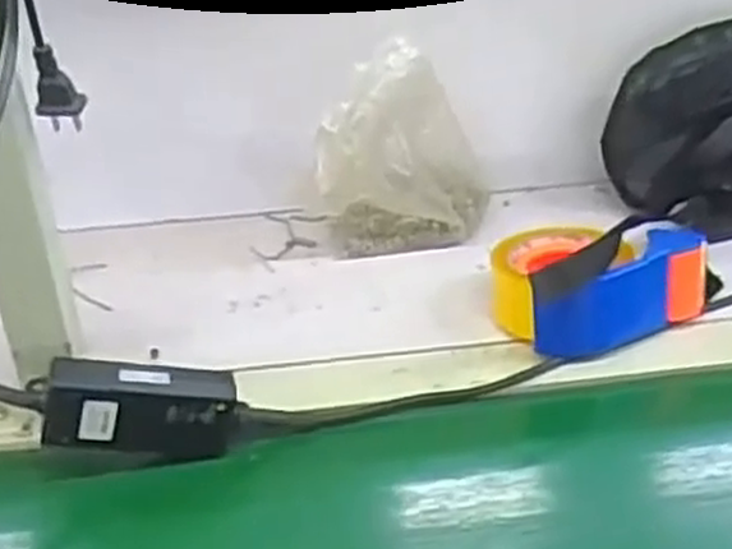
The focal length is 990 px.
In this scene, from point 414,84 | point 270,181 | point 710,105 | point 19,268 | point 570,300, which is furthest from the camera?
point 270,181

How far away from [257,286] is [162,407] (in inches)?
8.42

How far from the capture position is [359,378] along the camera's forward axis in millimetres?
709

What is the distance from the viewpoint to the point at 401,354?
0.73m

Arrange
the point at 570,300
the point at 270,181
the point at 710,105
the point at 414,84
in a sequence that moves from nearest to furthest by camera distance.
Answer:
the point at 570,300 → the point at 414,84 → the point at 710,105 → the point at 270,181

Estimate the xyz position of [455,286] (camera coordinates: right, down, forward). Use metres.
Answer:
(0.074, 0.010, 0.817)

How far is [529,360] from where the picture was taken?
0.72 meters

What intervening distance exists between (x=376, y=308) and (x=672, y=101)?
0.35m

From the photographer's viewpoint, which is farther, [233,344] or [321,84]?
[321,84]

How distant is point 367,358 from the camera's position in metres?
0.72

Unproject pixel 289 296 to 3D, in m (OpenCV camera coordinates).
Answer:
(-0.062, 0.018, 0.805)

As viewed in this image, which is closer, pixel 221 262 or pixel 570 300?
pixel 570 300

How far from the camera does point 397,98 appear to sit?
0.79m

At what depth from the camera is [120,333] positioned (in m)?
0.77

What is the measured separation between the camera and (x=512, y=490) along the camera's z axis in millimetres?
619

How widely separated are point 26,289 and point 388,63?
0.34 metres

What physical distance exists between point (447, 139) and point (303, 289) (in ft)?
0.58

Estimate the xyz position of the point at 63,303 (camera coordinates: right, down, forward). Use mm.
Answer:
(-192, 18, 632)

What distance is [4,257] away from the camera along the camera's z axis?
0.60m

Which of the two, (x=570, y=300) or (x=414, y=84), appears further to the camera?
(x=414, y=84)

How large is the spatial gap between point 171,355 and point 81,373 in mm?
126

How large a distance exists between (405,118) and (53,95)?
1.008 feet

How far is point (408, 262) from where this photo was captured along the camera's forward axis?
840 millimetres
